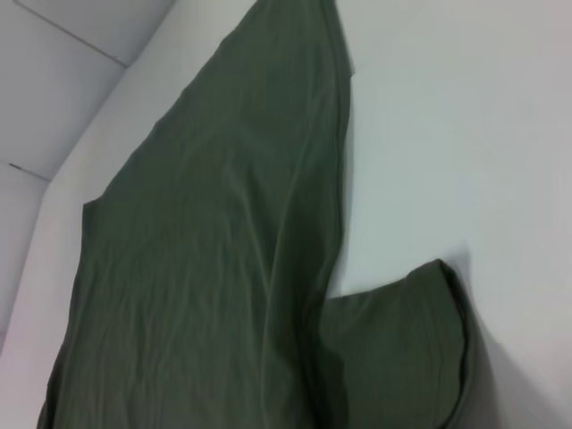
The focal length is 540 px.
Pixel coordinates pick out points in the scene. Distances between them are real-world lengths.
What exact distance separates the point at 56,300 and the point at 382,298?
25.83 inches

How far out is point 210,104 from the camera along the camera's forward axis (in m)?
0.604

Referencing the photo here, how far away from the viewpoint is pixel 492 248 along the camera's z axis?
24.6 centimetres

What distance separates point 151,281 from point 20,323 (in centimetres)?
51.6

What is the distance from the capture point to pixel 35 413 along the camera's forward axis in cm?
67.9

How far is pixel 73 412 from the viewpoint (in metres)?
0.567

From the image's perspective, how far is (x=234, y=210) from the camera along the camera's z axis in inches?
18.03

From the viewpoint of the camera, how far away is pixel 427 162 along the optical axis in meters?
0.298

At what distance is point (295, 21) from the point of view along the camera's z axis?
50.8 cm

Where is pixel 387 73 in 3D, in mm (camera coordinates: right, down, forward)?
(64, -95, 360)

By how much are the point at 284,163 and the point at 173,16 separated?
586 millimetres

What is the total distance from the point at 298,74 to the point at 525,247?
0.921 feet

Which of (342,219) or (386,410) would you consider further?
(342,219)

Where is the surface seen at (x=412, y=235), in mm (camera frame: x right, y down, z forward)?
(64, 10, 286)

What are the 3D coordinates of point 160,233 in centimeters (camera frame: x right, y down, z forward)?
(-13.9, 1.8, 57.6)

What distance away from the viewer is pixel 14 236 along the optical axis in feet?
3.650

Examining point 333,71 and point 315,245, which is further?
point 333,71

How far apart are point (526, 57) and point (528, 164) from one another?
0.203ft

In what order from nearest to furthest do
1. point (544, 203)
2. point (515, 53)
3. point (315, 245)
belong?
point (544, 203) < point (515, 53) < point (315, 245)

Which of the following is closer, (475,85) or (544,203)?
(544,203)

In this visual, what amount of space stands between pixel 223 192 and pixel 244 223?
2.61 inches

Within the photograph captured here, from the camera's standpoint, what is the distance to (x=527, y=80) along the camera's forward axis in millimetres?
266

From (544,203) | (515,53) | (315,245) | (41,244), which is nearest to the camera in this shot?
(544,203)
